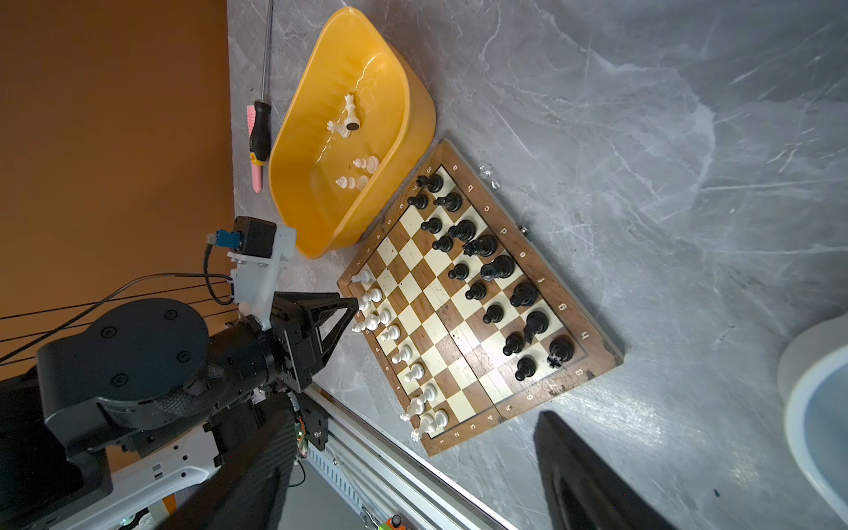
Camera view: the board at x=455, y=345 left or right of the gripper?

right

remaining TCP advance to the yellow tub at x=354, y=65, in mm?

approx. 355 mm

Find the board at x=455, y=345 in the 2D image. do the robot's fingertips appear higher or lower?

lower

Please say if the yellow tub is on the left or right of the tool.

left

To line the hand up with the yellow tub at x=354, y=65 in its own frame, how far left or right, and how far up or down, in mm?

left by 66 mm; up by 119 mm

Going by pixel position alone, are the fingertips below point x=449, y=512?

no

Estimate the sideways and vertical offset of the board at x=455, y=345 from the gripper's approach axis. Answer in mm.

right by 46 mm; down by 131 mm

